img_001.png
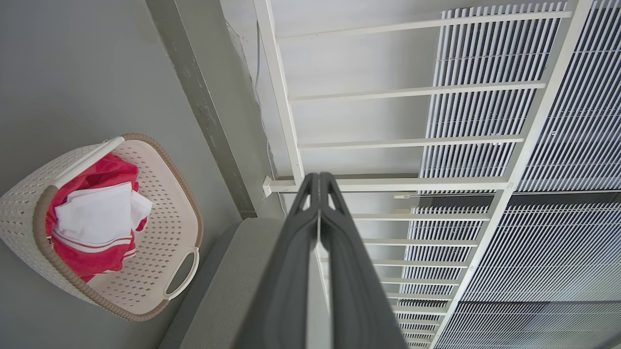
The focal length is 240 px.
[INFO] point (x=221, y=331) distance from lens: 49.8 cm
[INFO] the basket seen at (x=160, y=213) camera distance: 51.3 cm
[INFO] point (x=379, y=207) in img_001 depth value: 126.9 cm
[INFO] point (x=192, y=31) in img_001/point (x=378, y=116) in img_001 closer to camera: Point (x=192, y=31) in img_001
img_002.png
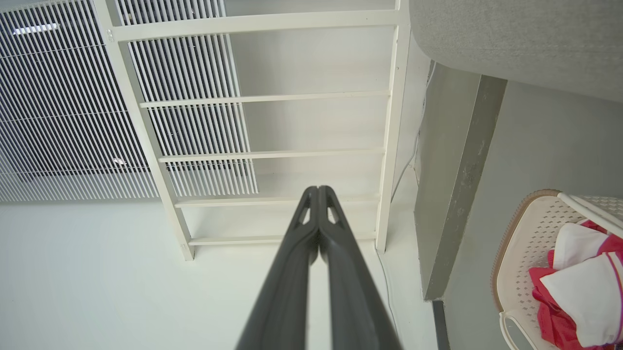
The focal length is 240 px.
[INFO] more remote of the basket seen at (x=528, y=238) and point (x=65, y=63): Point (x=65, y=63)
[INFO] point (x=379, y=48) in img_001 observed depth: 89.4 cm
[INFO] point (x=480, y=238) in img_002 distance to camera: 72.5 cm
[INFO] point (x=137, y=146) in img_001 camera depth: 40.2 cm
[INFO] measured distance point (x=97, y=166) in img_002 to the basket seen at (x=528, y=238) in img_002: 158.2 cm
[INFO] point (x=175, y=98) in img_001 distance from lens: 64.1 cm
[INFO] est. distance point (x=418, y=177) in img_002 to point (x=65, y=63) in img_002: 150.3 cm
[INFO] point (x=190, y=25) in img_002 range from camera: 68.9 cm
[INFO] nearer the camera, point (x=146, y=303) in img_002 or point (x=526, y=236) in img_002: Point (x=526, y=236) in img_002
